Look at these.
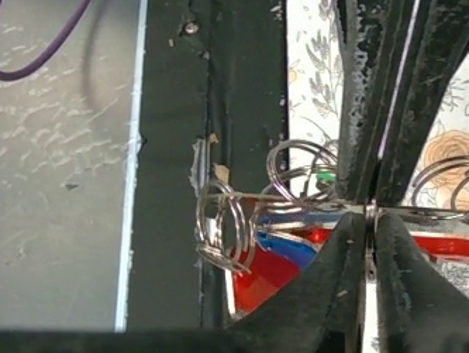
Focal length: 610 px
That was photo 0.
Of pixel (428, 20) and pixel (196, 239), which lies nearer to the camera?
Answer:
pixel (428, 20)
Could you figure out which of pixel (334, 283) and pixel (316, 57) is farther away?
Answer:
pixel (316, 57)
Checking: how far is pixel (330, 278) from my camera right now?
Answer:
3.9 in
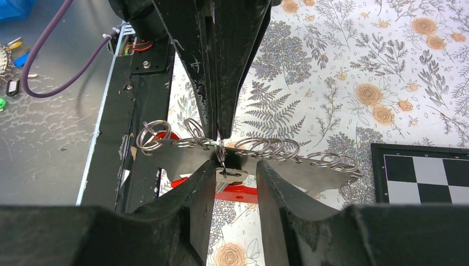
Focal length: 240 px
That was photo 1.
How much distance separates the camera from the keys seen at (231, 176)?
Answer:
6.6 in
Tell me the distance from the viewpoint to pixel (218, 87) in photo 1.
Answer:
4.4 in
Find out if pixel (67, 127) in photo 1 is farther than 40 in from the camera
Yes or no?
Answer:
no
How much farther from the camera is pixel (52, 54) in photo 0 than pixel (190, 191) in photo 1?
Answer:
17.9 in
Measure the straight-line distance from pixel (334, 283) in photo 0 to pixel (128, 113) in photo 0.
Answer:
16.8 in
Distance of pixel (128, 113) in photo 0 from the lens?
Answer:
20.0 in
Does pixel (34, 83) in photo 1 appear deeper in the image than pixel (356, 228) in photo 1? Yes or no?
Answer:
yes
